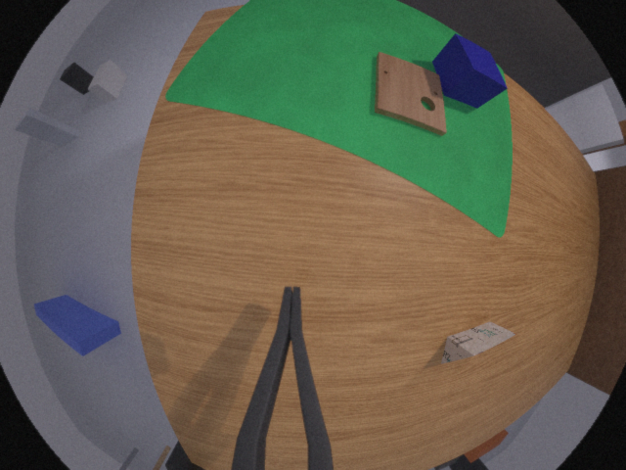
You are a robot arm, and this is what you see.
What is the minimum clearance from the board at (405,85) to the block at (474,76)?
0.4 centimeters

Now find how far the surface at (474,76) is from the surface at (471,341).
25.2 centimeters

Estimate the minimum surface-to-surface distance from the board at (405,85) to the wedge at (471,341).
19.7 centimeters

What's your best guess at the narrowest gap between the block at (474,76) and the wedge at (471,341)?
25.0 centimeters

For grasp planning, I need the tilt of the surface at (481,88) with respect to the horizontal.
90 deg

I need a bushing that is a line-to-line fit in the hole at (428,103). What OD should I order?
1.7 centimeters

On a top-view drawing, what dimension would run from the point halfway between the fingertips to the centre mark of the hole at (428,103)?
20.0 centimeters

